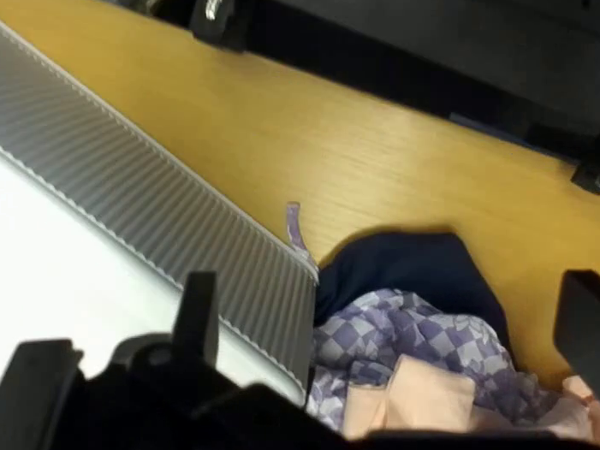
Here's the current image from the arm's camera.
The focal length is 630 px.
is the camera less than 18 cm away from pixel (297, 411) yes
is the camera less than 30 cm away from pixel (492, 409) no
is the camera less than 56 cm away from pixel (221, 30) yes
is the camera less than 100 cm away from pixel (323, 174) yes
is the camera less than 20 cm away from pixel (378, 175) no
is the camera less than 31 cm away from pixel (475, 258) no
